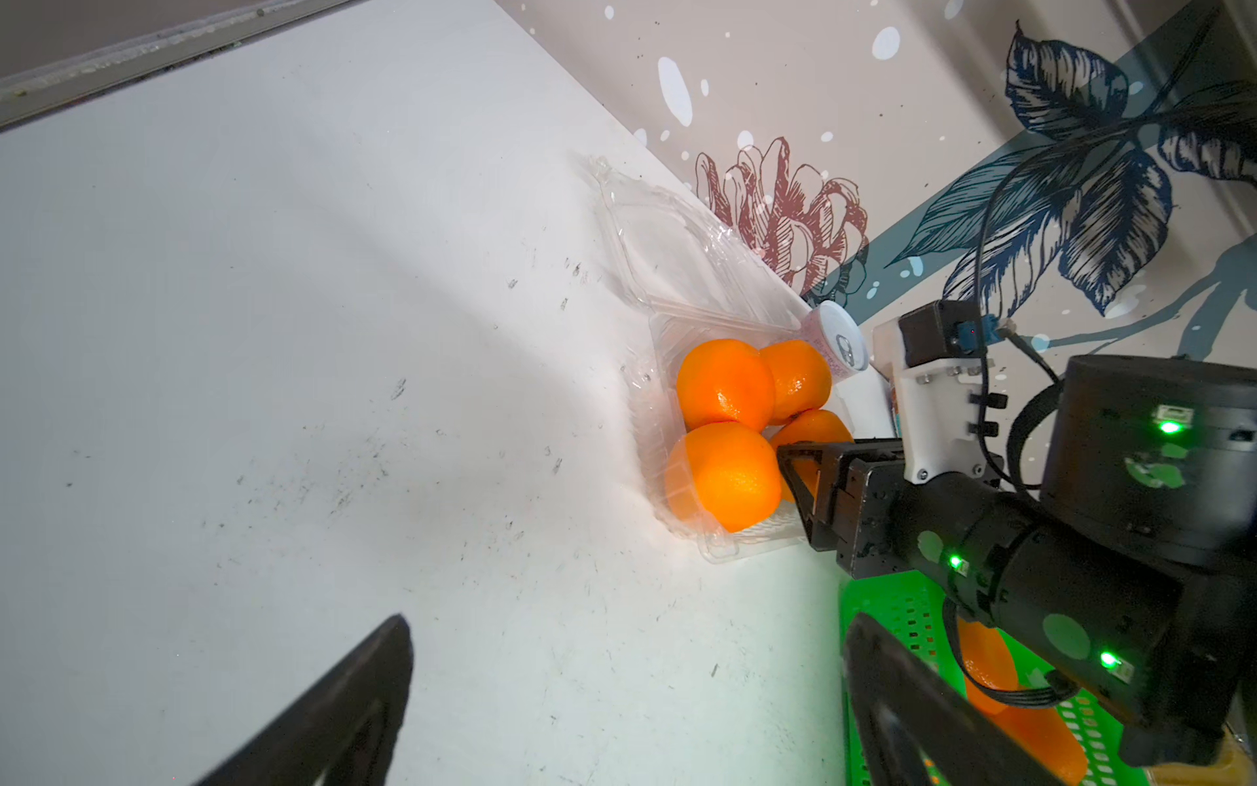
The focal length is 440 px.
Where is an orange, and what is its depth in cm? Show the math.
Position in the image: (730, 481)
Edges: (665, 479), (779, 475)
Size in pixels = √((779 − 665)² + (479 − 475)²) = 114 px
Physical size ≈ 7.2 cm
Distance = focal length × physical size ÷ size in pixels = 440 × 7.2 ÷ 114 = 27.8 cm
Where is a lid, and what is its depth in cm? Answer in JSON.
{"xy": [691, 268], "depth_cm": 44.5}
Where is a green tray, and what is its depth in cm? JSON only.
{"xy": [901, 598], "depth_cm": 31.9}
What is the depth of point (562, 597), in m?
0.25
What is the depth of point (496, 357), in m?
0.28
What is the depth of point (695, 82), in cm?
46.6
